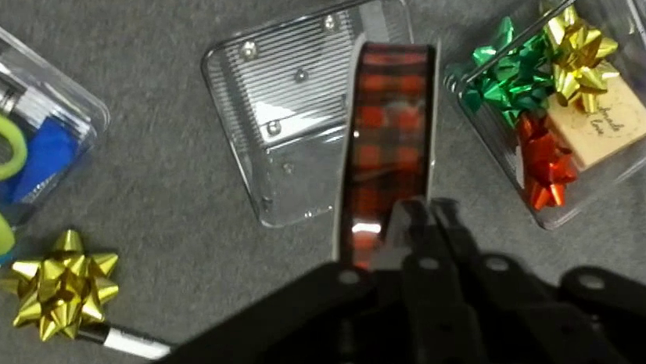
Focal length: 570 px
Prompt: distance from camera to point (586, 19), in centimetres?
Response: Depth: 34.1 cm.

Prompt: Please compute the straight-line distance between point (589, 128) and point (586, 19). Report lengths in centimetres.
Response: I'd say 6.6 cm.

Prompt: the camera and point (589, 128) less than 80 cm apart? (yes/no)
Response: Yes

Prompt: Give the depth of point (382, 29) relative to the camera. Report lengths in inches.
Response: Maybe 13.7 in.

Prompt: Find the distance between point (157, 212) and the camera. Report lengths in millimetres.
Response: 371 mm or so.

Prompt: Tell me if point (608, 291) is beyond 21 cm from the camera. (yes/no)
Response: No

